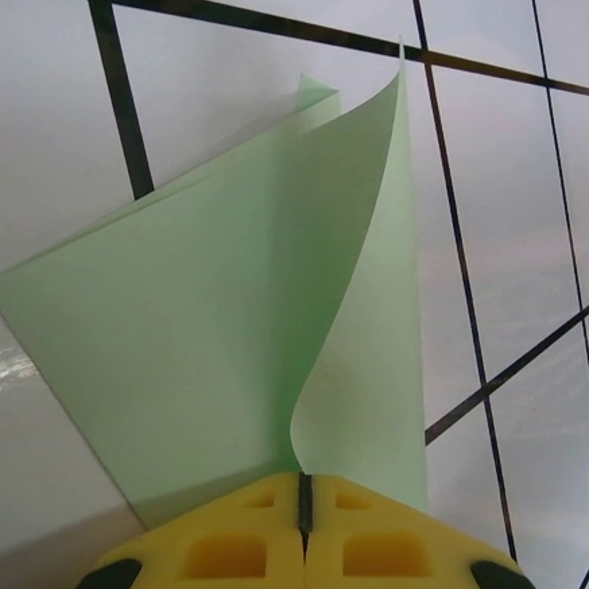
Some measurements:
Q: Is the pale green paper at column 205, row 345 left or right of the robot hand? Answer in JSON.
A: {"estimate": "left"}
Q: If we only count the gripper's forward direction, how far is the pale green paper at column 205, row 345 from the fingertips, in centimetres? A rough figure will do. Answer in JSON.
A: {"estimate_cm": 1}
